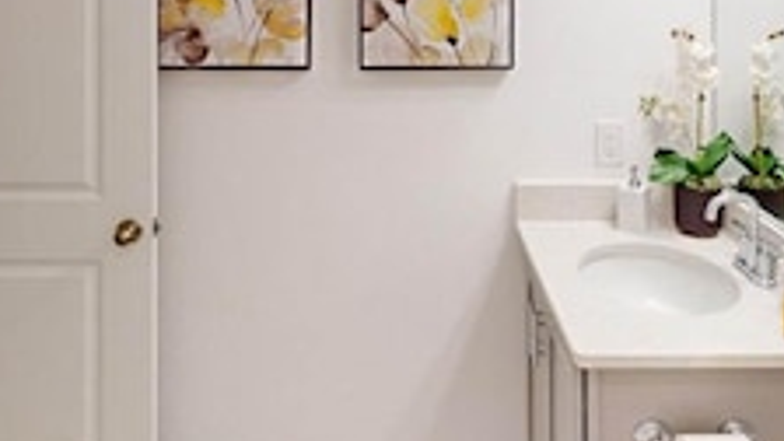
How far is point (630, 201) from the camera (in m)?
3.19
